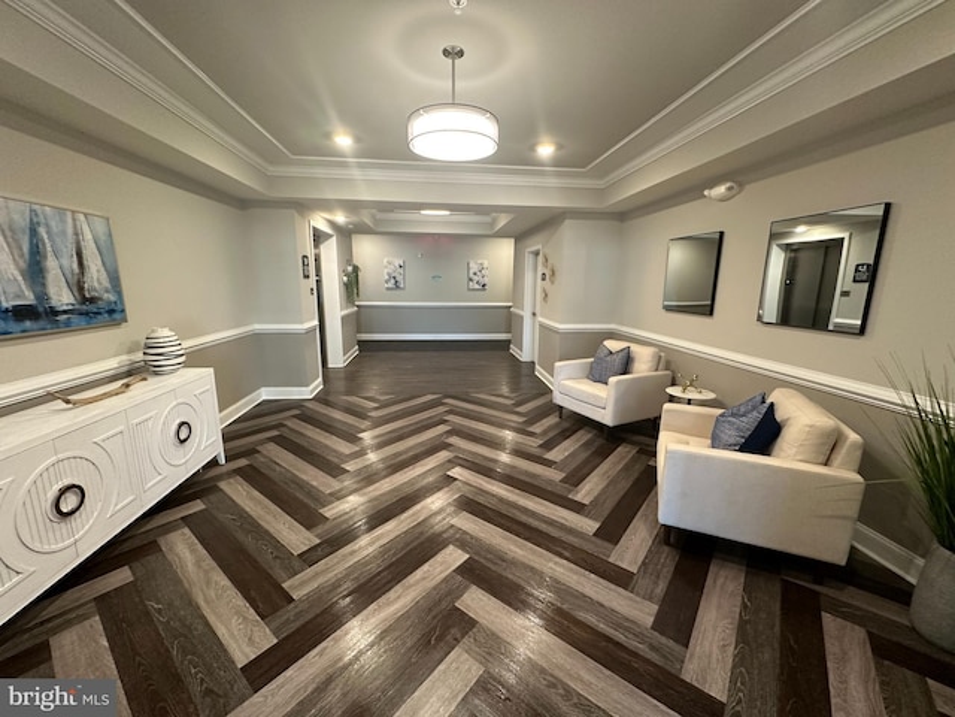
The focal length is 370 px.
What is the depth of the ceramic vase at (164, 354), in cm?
260.7
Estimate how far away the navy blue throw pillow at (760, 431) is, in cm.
203.9
